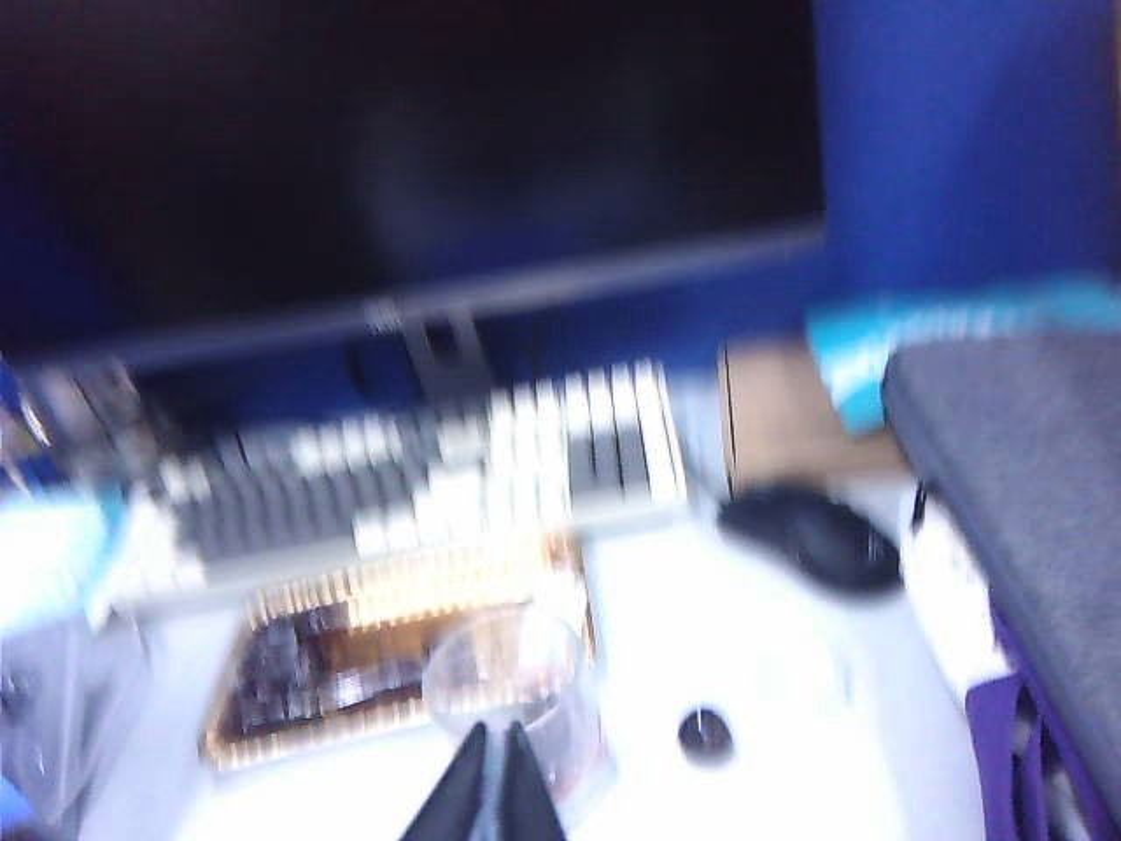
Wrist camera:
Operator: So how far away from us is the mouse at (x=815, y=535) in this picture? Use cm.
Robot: approximately 49.3 cm
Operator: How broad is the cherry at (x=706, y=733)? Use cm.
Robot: approximately 2.9 cm
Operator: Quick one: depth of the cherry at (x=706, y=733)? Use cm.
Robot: approximately 42.7 cm
